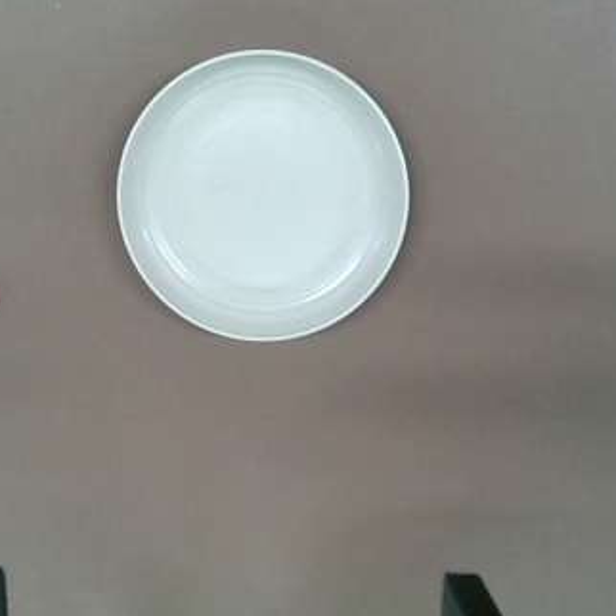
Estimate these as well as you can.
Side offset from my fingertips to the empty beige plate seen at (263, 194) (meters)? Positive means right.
+0.002
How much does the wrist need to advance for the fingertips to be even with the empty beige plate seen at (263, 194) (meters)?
0.373
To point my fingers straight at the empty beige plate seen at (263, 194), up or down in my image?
up
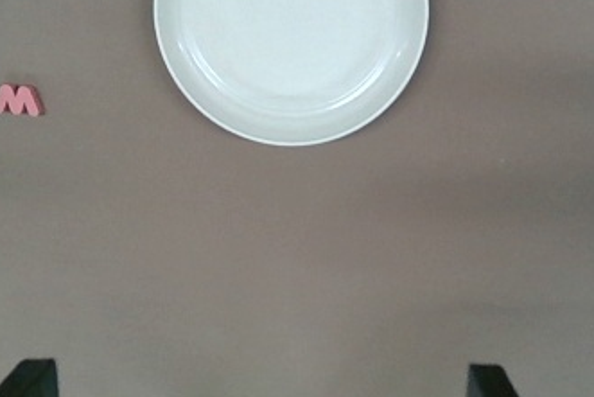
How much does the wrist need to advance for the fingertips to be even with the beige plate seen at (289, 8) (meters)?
0.372
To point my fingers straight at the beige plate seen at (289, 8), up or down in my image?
up
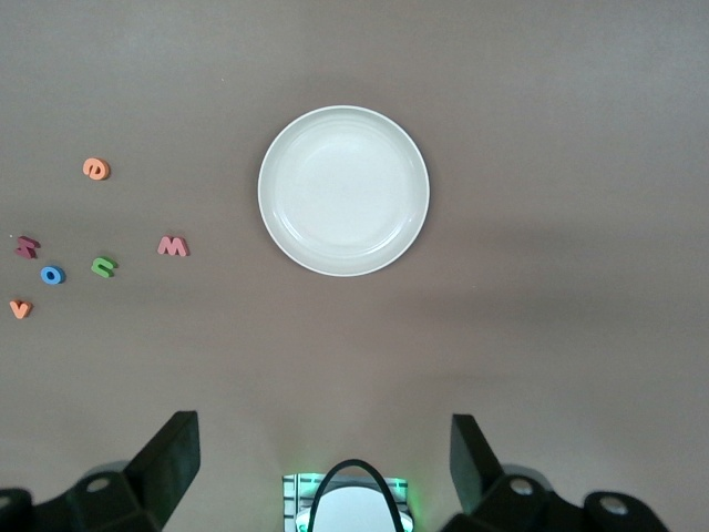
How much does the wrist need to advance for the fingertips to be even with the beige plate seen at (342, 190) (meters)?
0.367
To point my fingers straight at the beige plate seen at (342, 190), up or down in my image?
up
